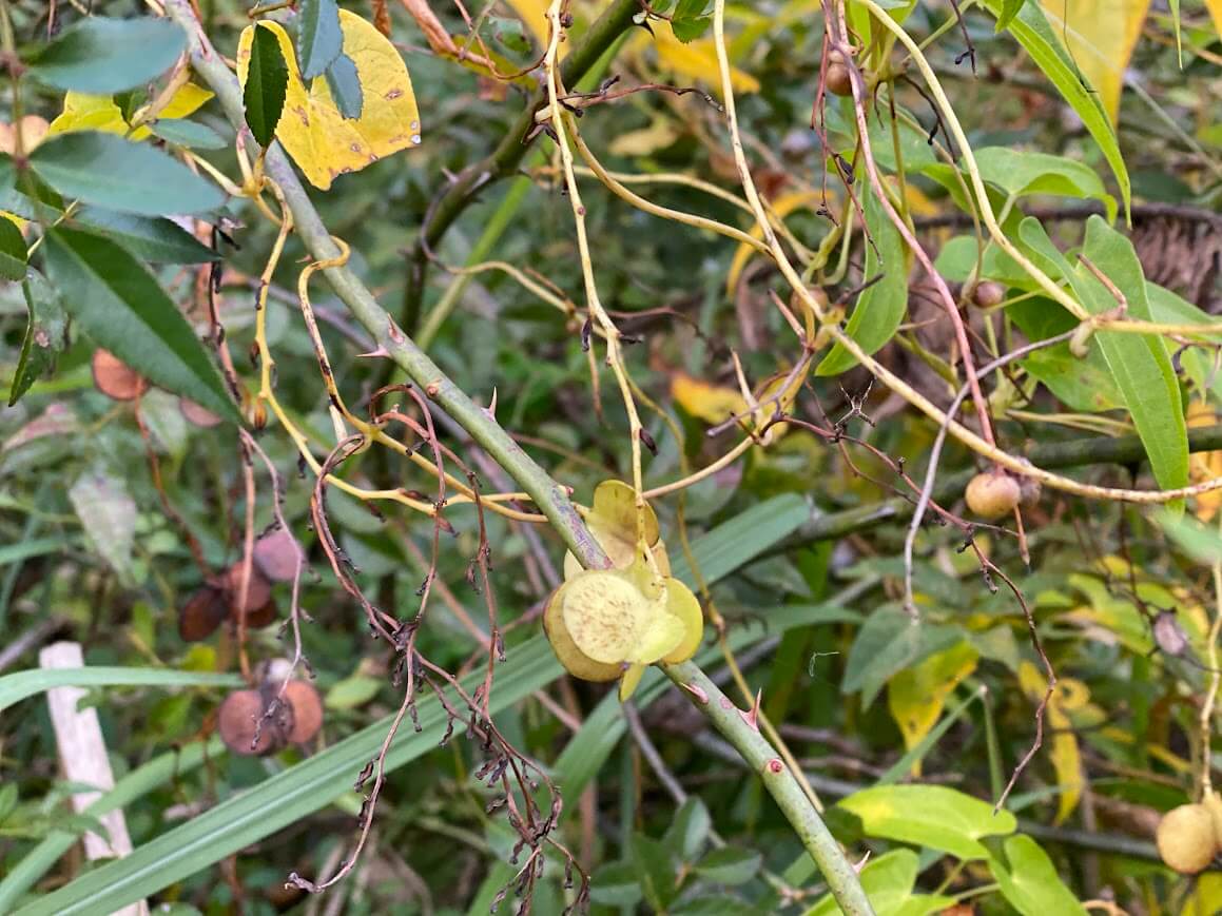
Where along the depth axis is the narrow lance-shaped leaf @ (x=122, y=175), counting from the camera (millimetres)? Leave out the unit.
238
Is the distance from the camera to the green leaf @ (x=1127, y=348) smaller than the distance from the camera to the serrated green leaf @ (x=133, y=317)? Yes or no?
No
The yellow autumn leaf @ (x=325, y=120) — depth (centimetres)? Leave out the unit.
30.9
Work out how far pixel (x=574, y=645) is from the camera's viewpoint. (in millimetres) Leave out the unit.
267
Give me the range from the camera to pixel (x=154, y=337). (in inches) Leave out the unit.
9.3
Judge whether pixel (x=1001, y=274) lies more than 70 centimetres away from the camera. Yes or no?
No
